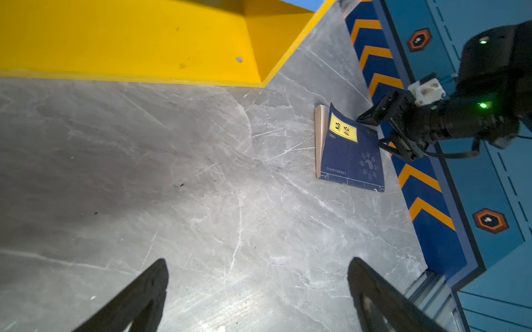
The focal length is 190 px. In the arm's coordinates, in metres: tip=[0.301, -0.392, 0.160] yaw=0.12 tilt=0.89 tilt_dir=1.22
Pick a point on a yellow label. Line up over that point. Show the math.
Yellow label: pixel (339, 127)
Where the gripper would land: (196, 245)
Offset right in the image ≈ 0.250 m
Offset up in the image ≈ 0.189 m
Image right, in the arm's axes = (cos(yaw), sin(yaw)) = (cos(0.12), sin(0.12)) = (0.993, 0.120)
Image up, in the arm's axes = (-sin(yaw), cos(yaw)) = (-0.120, 0.993)
Move = offset right × image right + offset up × image up = 0.250 × (0.993, 0.120) + 0.189 × (-0.120, 0.993) = (0.226, 0.218) m
New position = tip + move = (0.301, -0.392) + (0.226, 0.218) = (0.527, -0.174) m
Distance to move = √(0.226² + 0.218²) = 0.314 m
Already lined up (within 0.02 m)? 0.314 ≥ 0.02, so no
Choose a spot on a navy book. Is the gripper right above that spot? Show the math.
Navy book: pixel (348, 151)
Where the gripper would land: (196, 245)
Offset right in the image ≈ 0.270 m
Offset up in the image ≈ 0.146 m
Image right, in the arm's axes = (cos(yaw), sin(yaw)) = (cos(0.12), sin(0.12)) = (0.993, 0.120)
Image up, in the arm's axes = (-sin(yaw), cos(yaw)) = (-0.120, 0.993)
Move = offset right × image right + offset up × image up = 0.270 × (0.993, 0.120) + 0.146 × (-0.120, 0.993) = (0.251, 0.177) m
New position = tip + move = (0.301, -0.392) + (0.251, 0.177) = (0.552, -0.215) m
Distance to move = √(0.251² + 0.177²) = 0.307 m
Lined up (within 0.02 m)? 0.307 ≥ 0.02, so no
